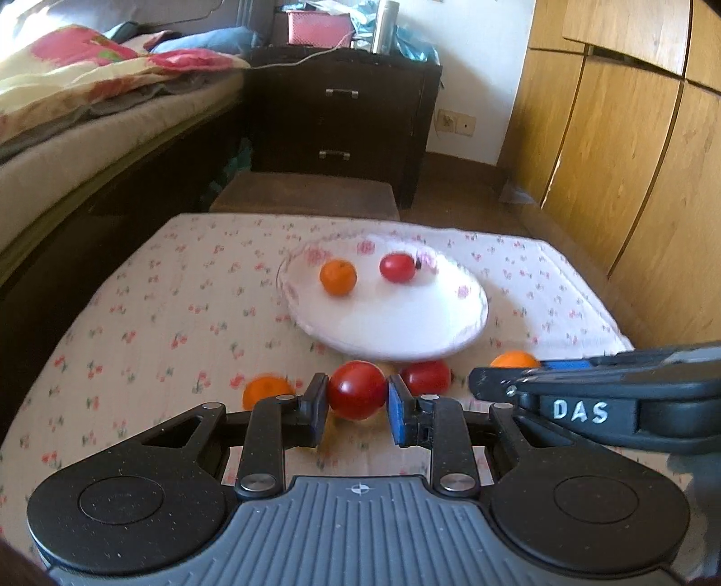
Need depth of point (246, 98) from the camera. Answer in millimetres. Somewhere near 836 millimeters.
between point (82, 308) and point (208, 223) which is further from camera My answer is point (208, 223).
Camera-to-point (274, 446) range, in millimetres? Depth: 73 millimeters.
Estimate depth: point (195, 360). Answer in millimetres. It's roughly 230 millimeters from the lens.
